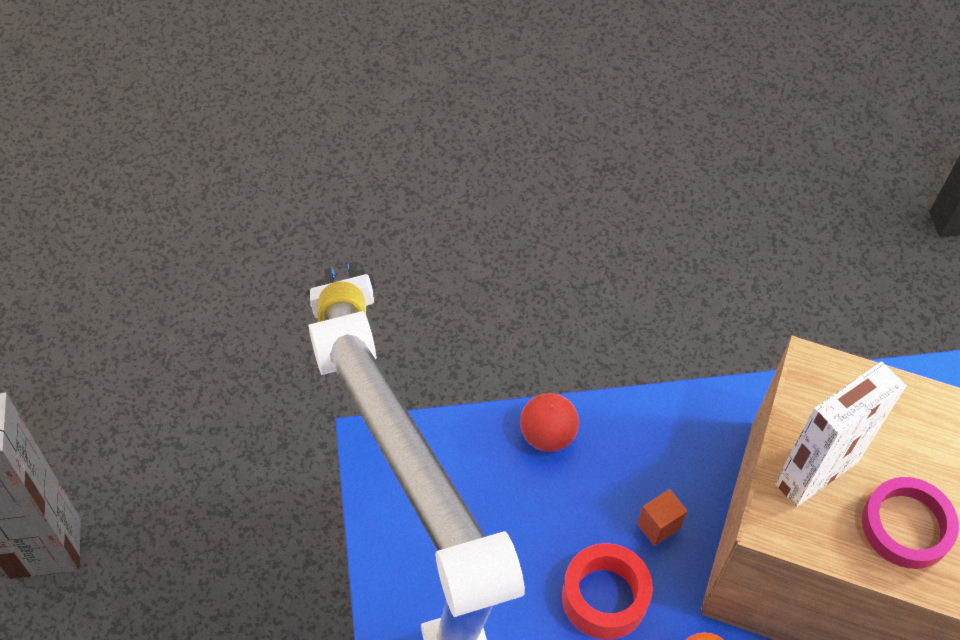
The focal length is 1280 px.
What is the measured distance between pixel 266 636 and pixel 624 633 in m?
1.022

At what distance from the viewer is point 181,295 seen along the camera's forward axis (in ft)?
9.297

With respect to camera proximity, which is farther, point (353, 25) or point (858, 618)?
point (353, 25)

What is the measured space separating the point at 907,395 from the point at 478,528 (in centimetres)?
64.5

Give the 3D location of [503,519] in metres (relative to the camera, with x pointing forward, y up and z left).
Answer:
(1.709, -0.266, -0.031)

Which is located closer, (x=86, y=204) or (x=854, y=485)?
(x=854, y=485)

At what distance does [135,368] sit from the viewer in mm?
2732

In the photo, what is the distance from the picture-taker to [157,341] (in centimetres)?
276.9

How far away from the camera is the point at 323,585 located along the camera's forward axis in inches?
97.85

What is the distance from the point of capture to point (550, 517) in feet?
5.619

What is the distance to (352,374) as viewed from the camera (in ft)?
4.648

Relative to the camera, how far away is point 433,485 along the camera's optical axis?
4.067ft

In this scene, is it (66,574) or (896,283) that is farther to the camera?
(896,283)

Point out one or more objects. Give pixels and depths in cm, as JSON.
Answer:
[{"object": "block", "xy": [662, 517], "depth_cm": 165.3}, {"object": "box", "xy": [839, 433], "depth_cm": 131.9}]

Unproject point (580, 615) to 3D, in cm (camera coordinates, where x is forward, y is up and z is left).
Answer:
(159.2, -36.8, -12.5)

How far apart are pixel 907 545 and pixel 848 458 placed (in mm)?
120

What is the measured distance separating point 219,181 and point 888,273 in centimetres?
156.2

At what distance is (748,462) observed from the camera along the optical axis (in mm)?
1641
